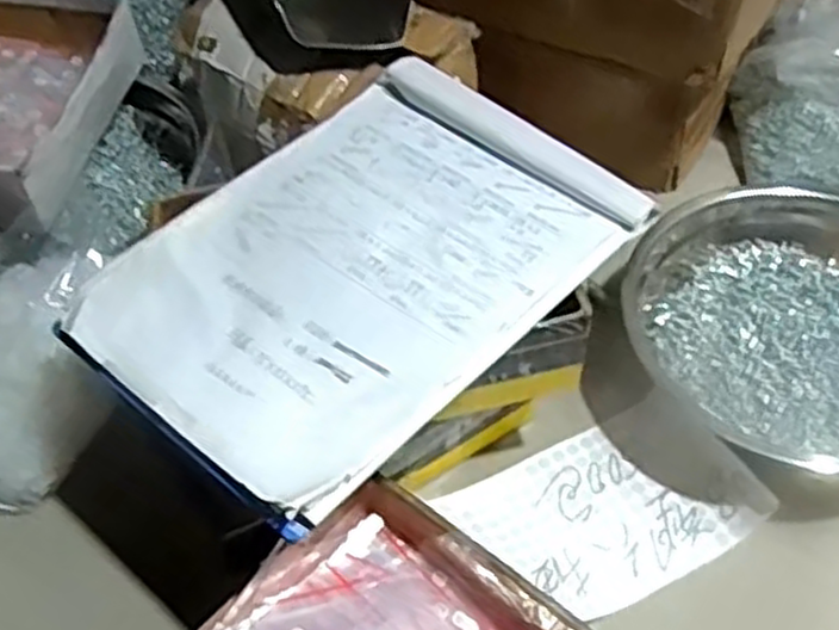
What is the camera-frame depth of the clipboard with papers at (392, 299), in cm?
54.6
